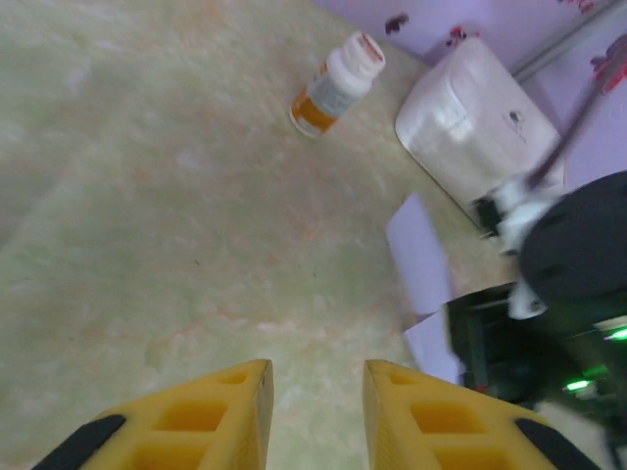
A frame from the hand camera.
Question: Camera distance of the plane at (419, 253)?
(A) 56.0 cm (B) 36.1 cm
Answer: B

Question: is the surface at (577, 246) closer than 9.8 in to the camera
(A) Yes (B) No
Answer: A

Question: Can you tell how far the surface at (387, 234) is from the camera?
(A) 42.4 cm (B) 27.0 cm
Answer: A

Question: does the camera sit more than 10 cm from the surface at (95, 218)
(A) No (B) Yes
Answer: B

